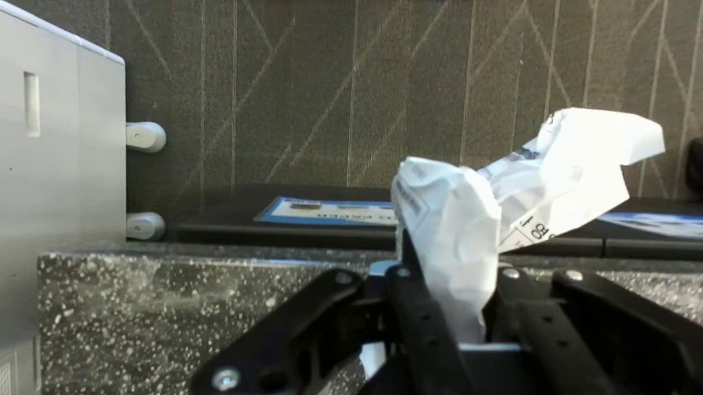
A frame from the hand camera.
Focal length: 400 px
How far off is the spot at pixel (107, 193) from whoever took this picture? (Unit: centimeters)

91.7 centimeters

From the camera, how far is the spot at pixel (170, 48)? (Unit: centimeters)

101.3 centimeters

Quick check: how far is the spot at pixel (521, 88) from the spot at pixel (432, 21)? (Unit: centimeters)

29.4 centimeters

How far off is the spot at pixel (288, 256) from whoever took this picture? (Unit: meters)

0.239 meters

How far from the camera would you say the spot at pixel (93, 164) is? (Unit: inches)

33.7 inches

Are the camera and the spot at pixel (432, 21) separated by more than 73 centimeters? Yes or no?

yes

